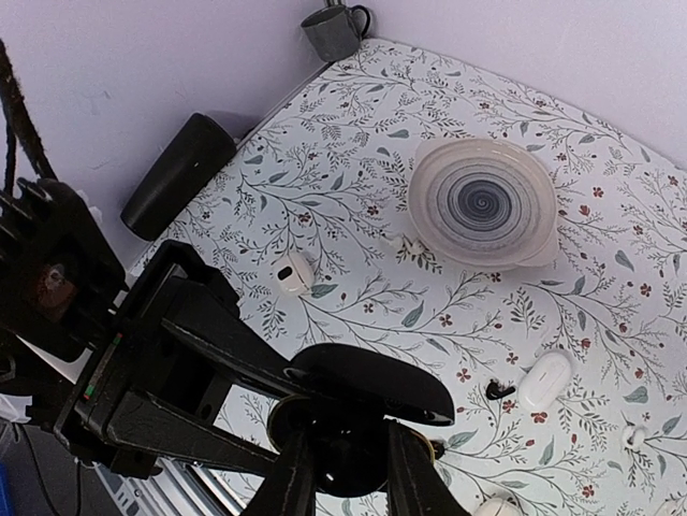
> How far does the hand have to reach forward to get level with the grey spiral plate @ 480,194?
35.4 centimeters
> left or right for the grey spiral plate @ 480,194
right
